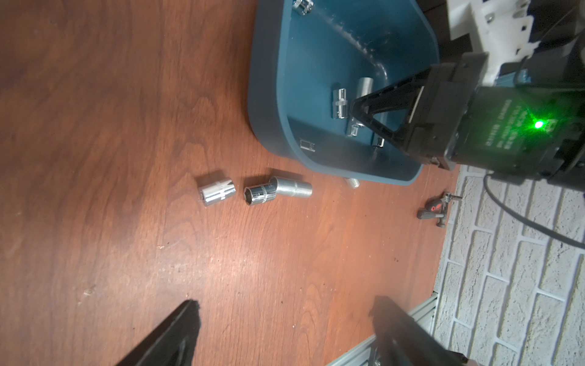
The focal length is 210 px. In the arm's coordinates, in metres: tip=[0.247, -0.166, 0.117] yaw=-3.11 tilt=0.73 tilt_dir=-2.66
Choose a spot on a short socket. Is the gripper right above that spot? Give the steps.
Short socket: at (220, 189)
Where the gripper would land: (211, 230)
Offset right in the image: about 0.004 m
Offset up in the image: about 0.035 m
Image right, in the arm's axes = (cos(yaw), sin(yaw)) = (cos(-3.11), sin(-3.11)) = (-1.000, -0.032)
Image up, in the arm's axes = (-sin(yaw), cos(yaw)) = (0.032, -1.000)
Move = offset right * image right + offset up * image up = 0.004 * (-1.000, -0.032) + 0.035 * (0.032, -1.000) = (-0.003, -0.035) m
Goal = tip + move = (0.247, -0.166) + (-0.003, -0.035) = (0.244, -0.201) m
Distance to move = sqrt((-0.003)^2 + (-0.035)^2) = 0.035 m
Lined up (within 0.02 m)? 0.035 >= 0.02, so no
